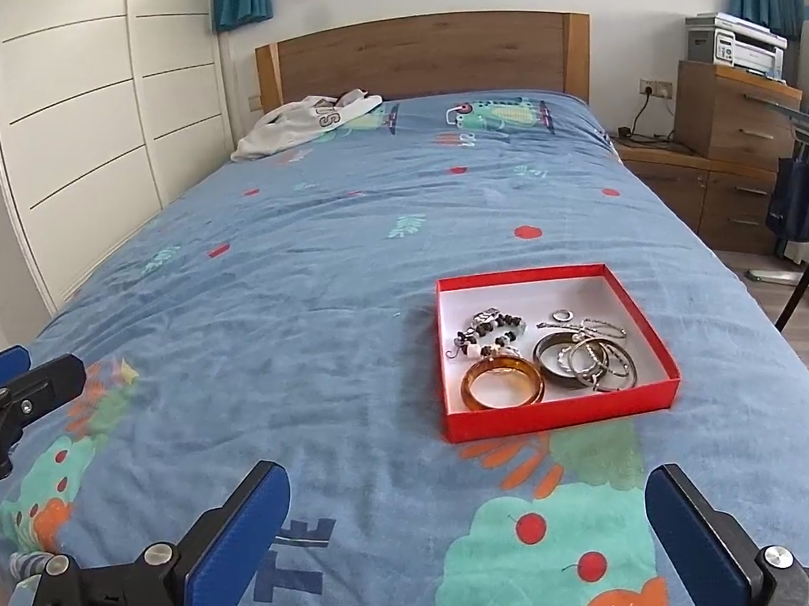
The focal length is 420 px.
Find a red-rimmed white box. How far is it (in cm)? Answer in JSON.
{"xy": [585, 289], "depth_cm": 49.7}
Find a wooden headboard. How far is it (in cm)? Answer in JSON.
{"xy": [414, 56], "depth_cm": 155.1}
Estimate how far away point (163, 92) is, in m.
1.213
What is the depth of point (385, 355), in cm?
42.1
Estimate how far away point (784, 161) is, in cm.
119.3
